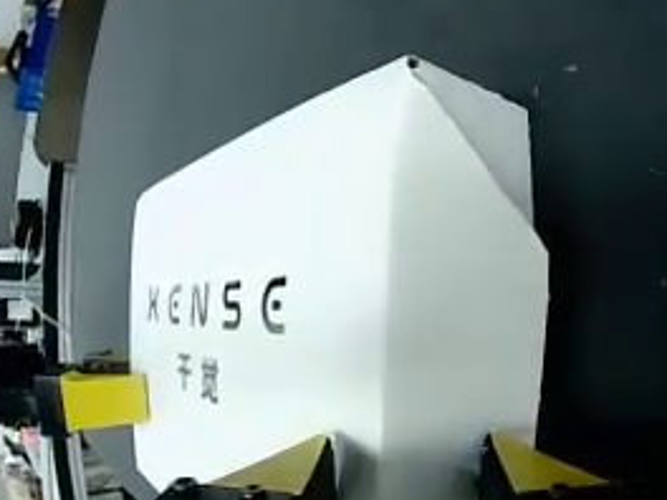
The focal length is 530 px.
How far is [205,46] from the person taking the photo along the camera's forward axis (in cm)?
32.3

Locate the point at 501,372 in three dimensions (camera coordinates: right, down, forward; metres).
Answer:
(0.036, 0.027, 0.111)

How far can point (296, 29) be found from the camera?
22.9 centimetres

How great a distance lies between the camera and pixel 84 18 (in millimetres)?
1725

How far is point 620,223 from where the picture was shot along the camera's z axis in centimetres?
10.5

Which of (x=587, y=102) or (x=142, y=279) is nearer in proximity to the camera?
(x=587, y=102)

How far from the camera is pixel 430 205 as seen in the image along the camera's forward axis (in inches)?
4.24

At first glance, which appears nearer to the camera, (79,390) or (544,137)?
(544,137)

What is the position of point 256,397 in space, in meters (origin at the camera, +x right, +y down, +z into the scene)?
(-0.023, 0.041, 0.146)

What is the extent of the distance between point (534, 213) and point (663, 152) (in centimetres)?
3.6

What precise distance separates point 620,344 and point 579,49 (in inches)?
2.86

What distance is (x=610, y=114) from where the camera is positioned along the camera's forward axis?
0.356 feet

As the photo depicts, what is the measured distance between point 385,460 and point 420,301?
0.034 metres

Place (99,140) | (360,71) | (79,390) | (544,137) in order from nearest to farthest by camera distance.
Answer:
(544,137), (360,71), (79,390), (99,140)

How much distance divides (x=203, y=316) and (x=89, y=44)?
1959 mm

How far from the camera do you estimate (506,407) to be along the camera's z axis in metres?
0.111

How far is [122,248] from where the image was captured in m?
0.436

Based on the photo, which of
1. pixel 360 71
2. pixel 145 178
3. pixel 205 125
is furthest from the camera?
pixel 145 178

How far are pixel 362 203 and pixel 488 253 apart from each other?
0.029 m

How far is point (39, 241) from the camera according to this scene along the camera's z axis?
1.294 m

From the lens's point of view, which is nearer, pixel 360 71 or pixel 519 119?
pixel 519 119

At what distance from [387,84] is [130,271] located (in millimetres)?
351

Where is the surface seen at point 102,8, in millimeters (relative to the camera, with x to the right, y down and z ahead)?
(-942, -934, 1815)
